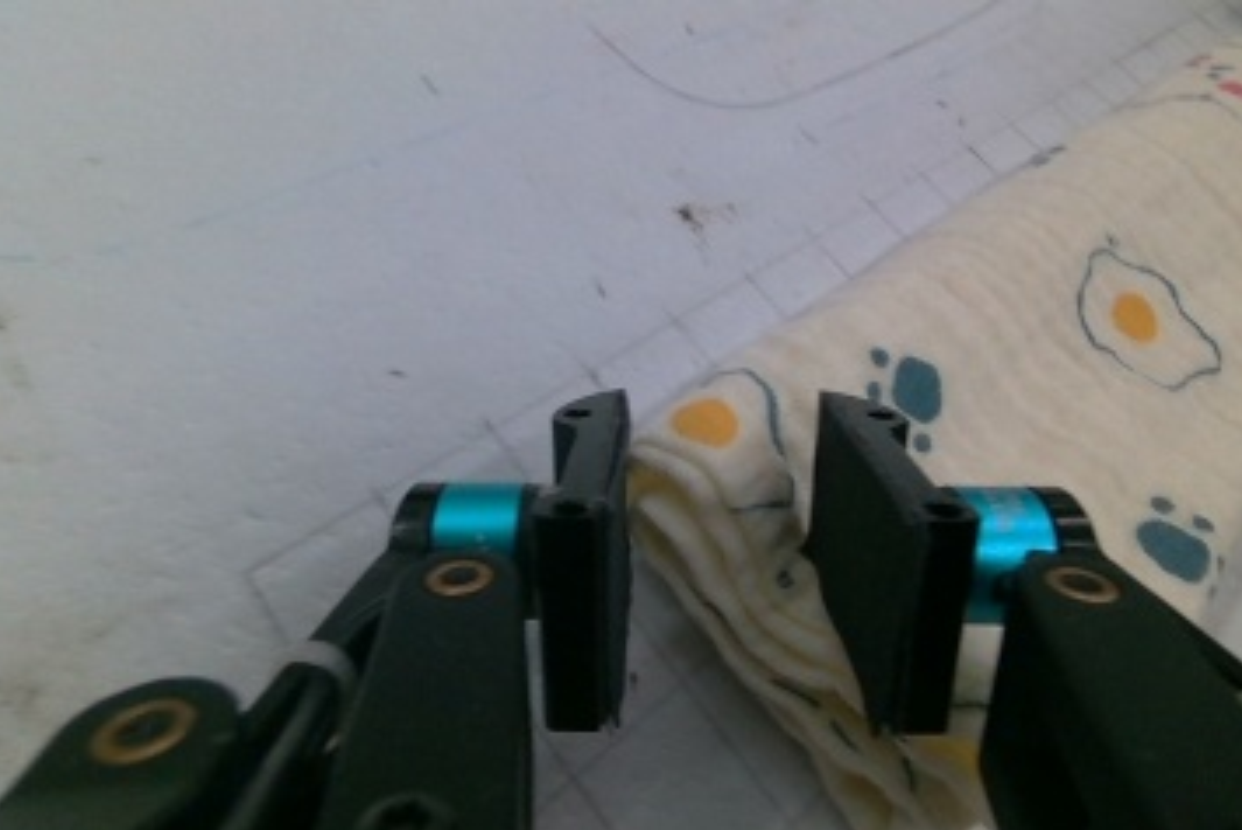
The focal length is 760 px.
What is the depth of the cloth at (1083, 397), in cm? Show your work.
Actual size ≈ 7.5 cm
Edges: (948, 221), (1219, 573)
Size in pixels = √((1219 - 948)² + (573 - 221)²) = 444 px
Distance from the camera = focal length · actual size / size in pixels = 760 · 7.5 / 444 = 12.8 cm
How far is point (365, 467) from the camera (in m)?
0.113
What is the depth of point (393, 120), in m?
0.145
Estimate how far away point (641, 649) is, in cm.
11.0
